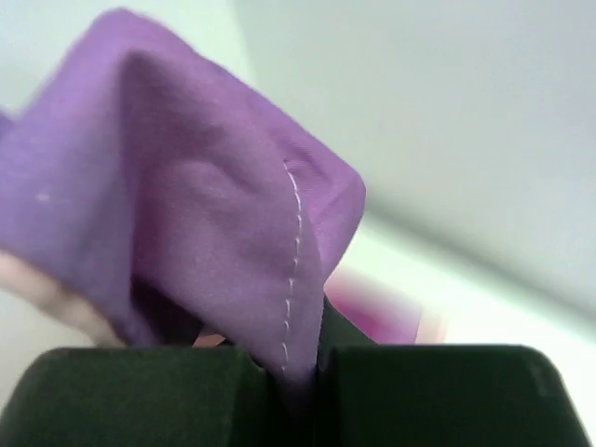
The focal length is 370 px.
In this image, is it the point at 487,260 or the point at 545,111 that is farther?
the point at 487,260

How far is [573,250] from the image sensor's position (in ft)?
1.732

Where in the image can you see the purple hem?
(234, 215)

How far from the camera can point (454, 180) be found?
1.992ft

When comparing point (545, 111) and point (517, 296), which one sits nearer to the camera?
point (545, 111)

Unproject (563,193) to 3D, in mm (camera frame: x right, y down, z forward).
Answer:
(354, -54, 481)

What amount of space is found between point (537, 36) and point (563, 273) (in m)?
0.366

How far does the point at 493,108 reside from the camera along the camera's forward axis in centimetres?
47.7

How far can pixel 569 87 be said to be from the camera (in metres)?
0.397

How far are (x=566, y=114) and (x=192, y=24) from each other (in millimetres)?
647

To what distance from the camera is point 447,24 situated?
450mm

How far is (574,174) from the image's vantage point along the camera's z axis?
1.492 ft

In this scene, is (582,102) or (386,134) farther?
(386,134)

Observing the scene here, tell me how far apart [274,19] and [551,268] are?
653 millimetres

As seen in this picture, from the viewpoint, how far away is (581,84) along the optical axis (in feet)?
1.270

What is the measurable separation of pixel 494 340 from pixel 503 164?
293mm

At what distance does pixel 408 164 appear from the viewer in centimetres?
66.3

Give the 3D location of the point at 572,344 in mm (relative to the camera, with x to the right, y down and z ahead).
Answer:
(439, 179, 580)
